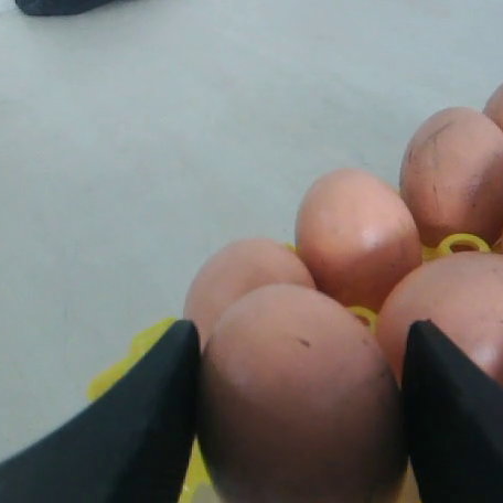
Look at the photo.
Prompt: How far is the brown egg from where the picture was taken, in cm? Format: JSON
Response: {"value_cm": 9.3}

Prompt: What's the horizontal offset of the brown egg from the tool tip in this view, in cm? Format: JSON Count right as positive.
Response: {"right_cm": -0.1}

